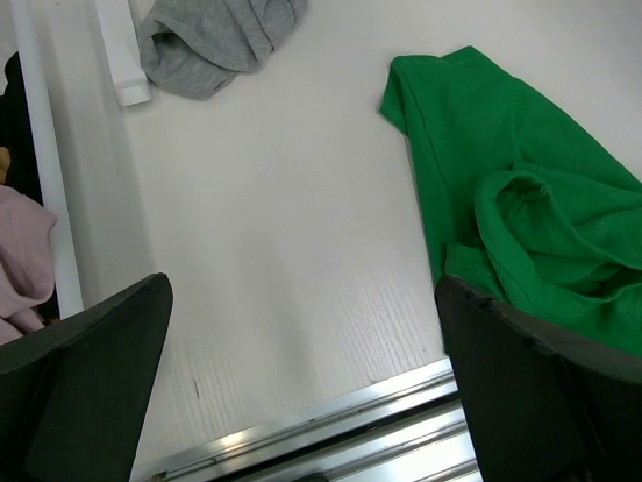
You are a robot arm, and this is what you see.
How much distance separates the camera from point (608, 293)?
0.355 m

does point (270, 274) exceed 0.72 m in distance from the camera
No

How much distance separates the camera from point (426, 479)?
0.359 m

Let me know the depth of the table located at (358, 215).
0.397 m

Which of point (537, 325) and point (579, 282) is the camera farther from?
Point (579, 282)

